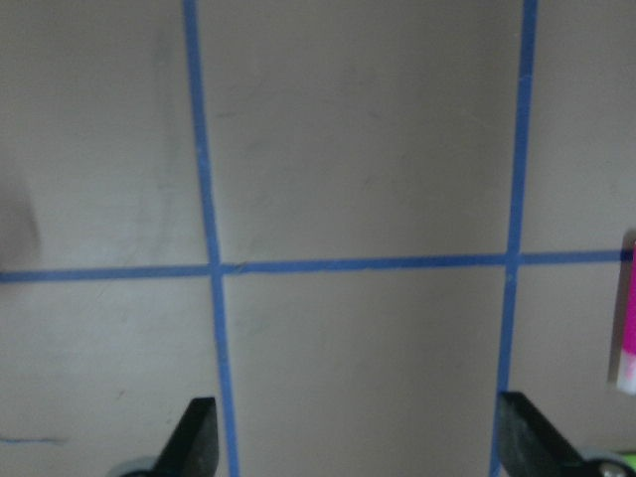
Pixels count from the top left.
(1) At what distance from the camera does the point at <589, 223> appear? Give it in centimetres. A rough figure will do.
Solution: 36
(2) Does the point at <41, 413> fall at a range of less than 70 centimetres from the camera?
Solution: yes
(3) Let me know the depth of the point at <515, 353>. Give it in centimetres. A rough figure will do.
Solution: 39
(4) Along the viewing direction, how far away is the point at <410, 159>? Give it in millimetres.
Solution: 350
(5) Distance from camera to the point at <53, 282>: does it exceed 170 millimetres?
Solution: yes
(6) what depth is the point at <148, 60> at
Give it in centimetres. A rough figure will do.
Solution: 34
